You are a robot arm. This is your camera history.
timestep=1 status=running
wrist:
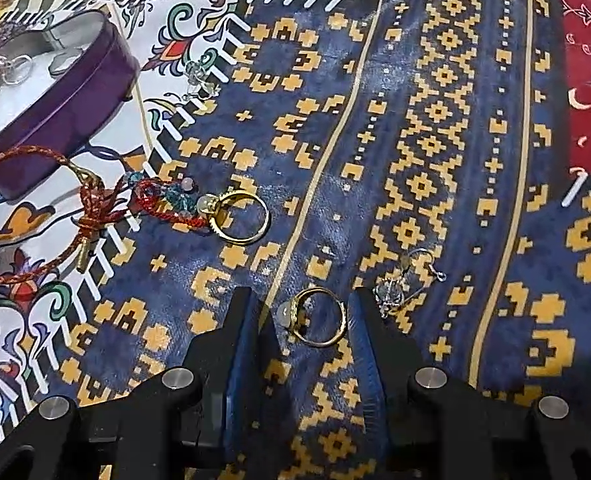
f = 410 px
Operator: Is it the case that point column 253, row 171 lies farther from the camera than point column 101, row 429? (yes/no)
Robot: yes
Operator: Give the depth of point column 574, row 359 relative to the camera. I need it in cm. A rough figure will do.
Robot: 7
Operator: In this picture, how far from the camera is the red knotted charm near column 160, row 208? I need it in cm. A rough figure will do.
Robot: 15
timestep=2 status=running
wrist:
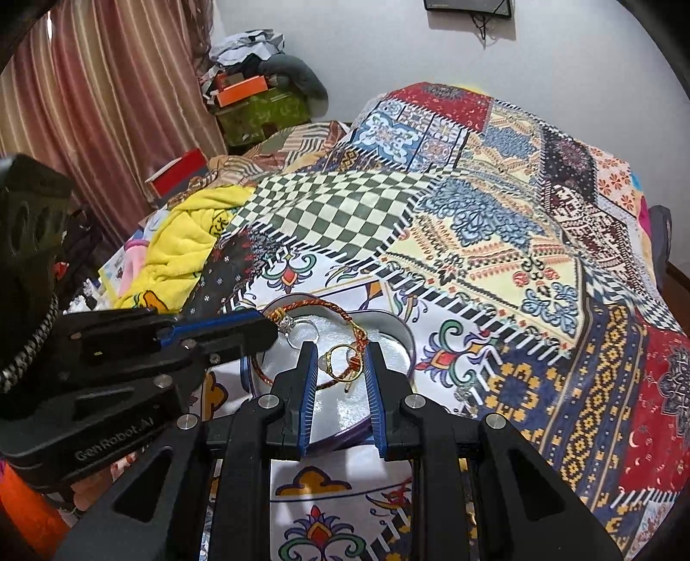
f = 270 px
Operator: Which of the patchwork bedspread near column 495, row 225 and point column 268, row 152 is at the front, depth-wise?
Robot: patchwork bedspread near column 495, row 225
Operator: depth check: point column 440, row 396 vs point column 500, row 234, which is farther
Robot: point column 500, row 234
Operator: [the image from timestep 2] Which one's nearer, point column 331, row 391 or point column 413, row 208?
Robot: point column 331, row 391
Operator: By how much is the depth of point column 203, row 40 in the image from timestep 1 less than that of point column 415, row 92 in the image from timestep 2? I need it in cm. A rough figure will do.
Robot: 31
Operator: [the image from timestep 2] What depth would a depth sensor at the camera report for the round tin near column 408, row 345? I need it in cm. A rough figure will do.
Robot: 14
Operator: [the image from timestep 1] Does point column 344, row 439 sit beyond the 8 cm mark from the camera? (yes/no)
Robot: yes
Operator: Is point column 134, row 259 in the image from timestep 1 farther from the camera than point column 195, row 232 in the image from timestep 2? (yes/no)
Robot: no
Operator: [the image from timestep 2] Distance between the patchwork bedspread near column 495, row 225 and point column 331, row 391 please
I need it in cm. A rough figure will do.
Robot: 19
